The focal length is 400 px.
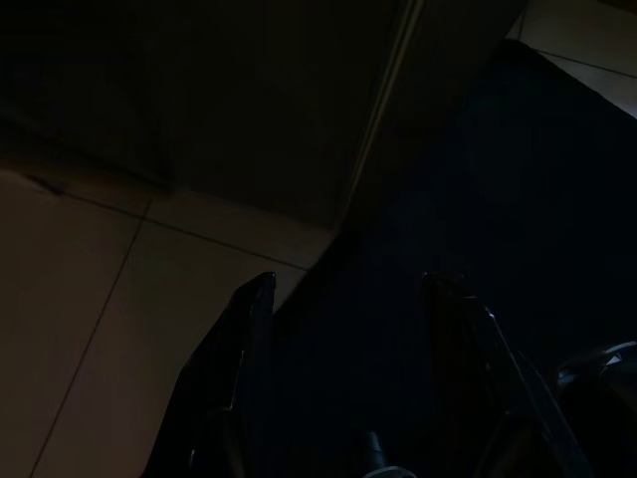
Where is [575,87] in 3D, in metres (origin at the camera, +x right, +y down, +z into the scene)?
(0.518, -0.317, 0.792)

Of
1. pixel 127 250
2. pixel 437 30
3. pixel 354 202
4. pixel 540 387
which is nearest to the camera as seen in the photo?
pixel 540 387

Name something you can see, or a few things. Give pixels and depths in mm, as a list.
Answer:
- beige floor tiles (119, 289): 676 mm

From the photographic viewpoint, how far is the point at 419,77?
25.7cm

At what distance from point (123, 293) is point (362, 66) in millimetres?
588

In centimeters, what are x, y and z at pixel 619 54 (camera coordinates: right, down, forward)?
(64.2, -40.6, 83.8)

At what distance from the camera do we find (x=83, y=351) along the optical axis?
25.74 inches

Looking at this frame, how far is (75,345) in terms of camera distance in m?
0.655

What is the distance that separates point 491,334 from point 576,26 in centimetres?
104.5

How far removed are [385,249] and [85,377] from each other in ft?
1.783

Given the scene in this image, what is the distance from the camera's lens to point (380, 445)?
1.988ft

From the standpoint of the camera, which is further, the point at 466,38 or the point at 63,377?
the point at 63,377

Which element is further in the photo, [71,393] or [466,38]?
[71,393]

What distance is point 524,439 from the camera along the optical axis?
6.5 centimetres

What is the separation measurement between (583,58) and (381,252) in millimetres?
640

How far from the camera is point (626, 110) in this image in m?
0.827

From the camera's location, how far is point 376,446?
0.604 metres

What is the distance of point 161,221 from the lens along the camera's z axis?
702mm
